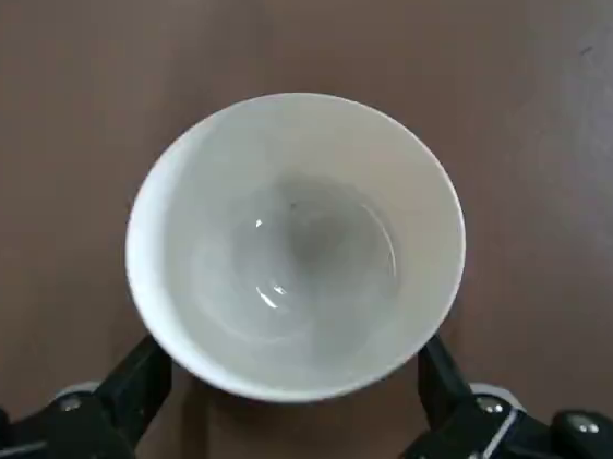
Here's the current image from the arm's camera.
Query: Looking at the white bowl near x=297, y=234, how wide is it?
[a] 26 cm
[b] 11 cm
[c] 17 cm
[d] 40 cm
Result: b
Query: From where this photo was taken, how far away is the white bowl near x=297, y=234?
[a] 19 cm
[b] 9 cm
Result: a
